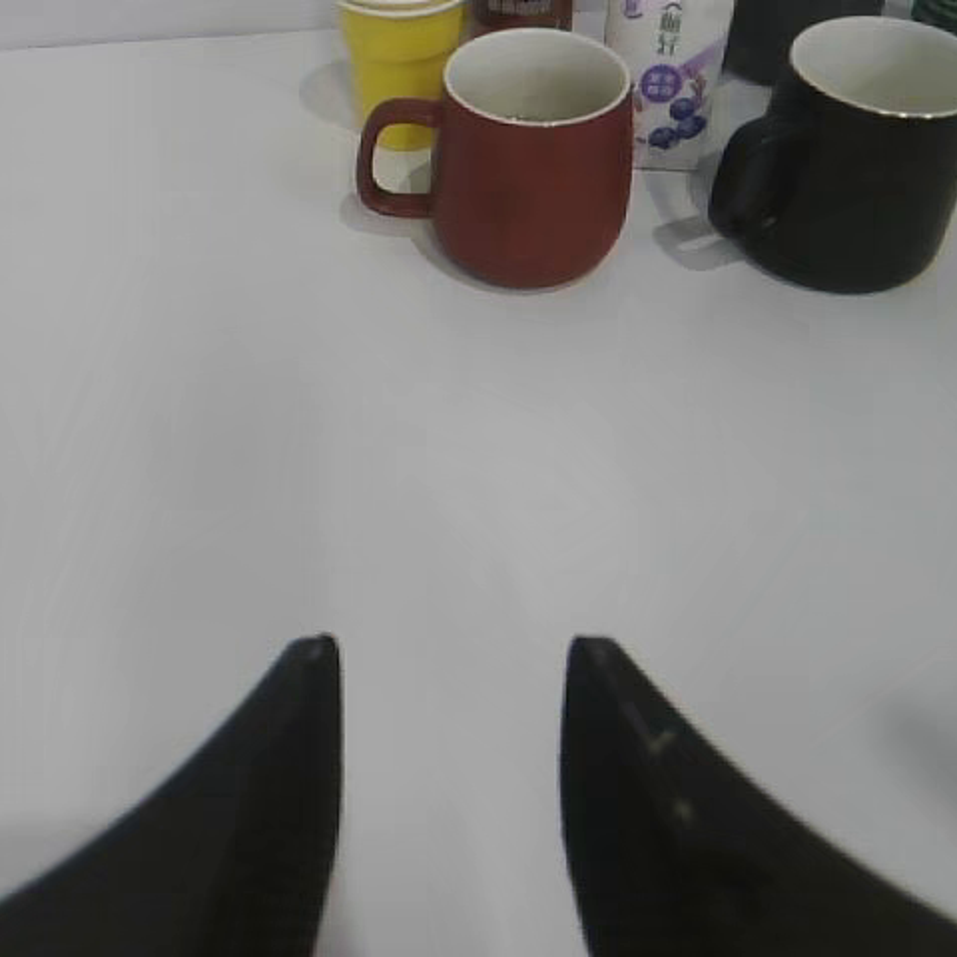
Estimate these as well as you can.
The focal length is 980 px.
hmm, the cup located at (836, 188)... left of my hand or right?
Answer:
Right
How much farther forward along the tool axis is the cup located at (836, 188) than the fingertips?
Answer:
12.1in
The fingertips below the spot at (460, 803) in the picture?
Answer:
No
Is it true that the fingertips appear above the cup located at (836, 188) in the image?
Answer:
No
